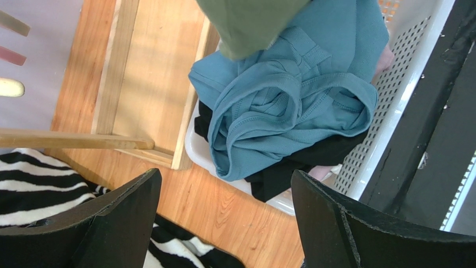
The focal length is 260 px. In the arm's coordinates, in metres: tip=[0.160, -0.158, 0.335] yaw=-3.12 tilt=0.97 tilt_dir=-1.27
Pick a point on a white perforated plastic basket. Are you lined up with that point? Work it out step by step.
White perforated plastic basket: pixel (406, 71)
Spot straight below the gripper: (286, 165)
Gap right in the image ~ 0.144 m
Gap up in the image ~ 0.119 m
Image right, in the arm's axes = (cos(yaw), sin(yaw)) = (cos(-3.12), sin(-3.12)) = (-1.000, -0.022)
Image up, in the arm's axes = (-sin(yaw), cos(yaw)) = (0.022, -1.000)
Move = gap right * image right + gap up * image up = 0.144 * (-1.000, -0.022) + 0.119 * (0.022, -1.000) = (-0.141, -0.122) m
Goal = tip + move = (0.160, -0.158) + (-0.141, -0.122) = (0.019, -0.280) m
Length of the move = sqrt((-0.141)**2 + (-0.122)**2) = 0.186 m
Lined up (within 0.02 m)? 0.186 >= 0.02, so no
